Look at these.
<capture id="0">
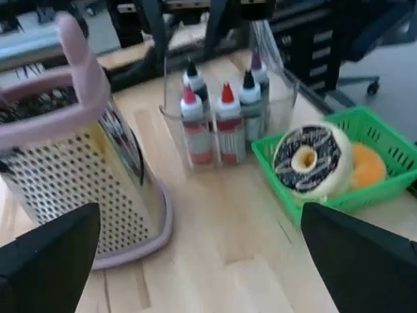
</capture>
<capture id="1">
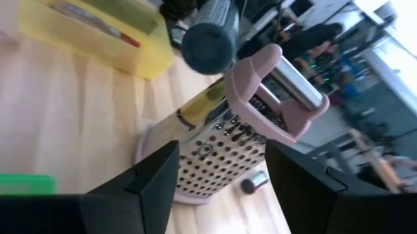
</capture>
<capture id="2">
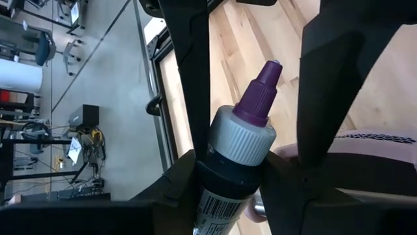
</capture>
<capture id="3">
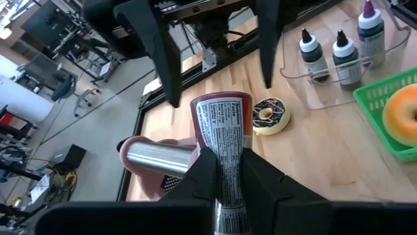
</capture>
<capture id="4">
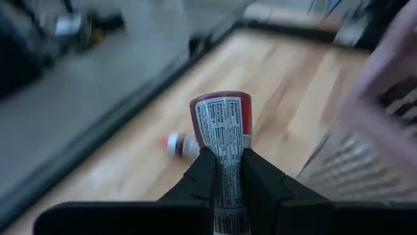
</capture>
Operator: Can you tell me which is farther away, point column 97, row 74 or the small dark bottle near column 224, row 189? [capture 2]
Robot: Point column 97, row 74.
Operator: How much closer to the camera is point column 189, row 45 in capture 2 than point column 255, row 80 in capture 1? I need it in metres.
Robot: 0.143 m.
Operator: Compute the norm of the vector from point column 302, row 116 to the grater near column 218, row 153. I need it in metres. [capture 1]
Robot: 0.115 m.
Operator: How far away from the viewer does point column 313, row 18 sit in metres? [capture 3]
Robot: 0.541 m.
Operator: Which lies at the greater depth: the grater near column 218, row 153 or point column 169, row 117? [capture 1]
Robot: Point column 169, row 117.
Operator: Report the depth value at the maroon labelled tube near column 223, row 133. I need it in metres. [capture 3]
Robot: 0.099 m.
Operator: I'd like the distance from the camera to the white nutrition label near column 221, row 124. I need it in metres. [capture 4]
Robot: 0.100 m.
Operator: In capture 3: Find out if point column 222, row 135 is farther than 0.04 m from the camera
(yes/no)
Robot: Yes.
